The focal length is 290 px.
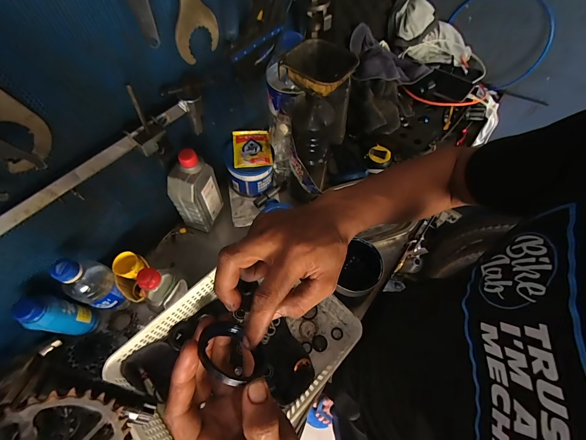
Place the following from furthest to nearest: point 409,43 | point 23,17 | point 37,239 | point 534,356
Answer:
point 409,43 > point 37,239 > point 23,17 > point 534,356

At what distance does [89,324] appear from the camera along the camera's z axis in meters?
0.512

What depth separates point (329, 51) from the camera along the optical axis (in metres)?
0.431

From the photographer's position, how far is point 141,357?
472 mm

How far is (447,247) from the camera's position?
112.3 centimetres

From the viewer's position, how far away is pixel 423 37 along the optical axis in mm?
784

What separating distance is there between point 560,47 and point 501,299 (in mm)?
837

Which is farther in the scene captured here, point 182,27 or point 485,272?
point 182,27

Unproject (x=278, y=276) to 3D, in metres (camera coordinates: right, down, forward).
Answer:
(-0.012, 0.046, 0.233)

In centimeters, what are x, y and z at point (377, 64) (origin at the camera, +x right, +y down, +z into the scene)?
(20.6, -38.0, 70.7)

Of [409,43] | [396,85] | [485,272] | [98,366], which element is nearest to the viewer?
[485,272]

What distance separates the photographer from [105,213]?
1.544 ft

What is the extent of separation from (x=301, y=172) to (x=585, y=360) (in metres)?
0.439

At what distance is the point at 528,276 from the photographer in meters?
0.202

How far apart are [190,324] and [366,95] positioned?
619mm

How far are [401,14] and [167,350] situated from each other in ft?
3.159

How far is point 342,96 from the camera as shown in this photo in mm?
633

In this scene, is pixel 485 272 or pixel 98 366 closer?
pixel 485 272

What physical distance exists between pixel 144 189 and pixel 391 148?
55.0 cm

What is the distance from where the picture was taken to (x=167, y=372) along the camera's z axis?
48.2 centimetres

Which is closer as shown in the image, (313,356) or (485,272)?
(485,272)

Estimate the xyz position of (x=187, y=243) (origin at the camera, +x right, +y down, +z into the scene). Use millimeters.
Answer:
(-222, 49, 606)
